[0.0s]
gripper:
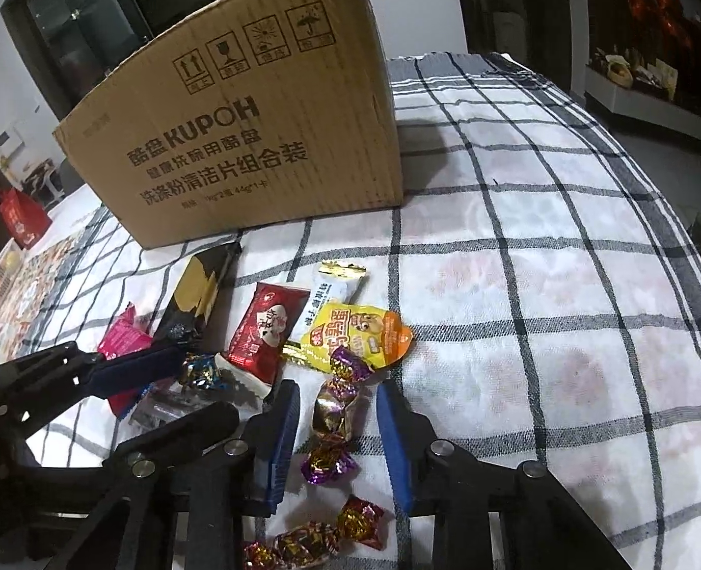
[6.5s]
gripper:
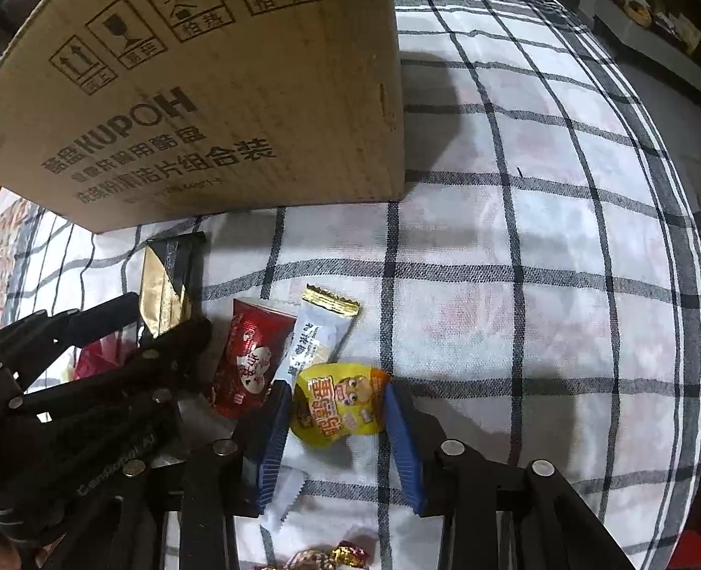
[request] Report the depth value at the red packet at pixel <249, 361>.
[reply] 12.8 cm.
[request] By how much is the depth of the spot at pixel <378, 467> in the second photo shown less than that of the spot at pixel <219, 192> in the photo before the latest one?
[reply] 6.7 cm.
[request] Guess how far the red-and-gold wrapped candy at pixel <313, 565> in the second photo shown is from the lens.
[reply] 10.0 cm.
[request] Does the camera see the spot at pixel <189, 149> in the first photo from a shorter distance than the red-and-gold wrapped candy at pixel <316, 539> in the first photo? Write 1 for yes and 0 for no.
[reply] 0
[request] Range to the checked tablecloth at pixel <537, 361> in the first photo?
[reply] 12.0 cm.
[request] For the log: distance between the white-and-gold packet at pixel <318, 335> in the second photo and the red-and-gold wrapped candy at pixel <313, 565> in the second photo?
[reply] 11.1 cm.
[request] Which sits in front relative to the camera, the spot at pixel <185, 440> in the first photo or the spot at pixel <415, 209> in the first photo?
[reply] The spot at pixel <185, 440> in the first photo.
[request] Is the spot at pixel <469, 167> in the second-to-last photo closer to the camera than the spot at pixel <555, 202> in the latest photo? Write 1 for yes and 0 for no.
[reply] 0
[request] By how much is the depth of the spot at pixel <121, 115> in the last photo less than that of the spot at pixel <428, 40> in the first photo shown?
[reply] 86.4 cm.
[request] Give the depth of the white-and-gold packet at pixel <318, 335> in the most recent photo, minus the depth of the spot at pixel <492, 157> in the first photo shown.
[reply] -7.7 cm.
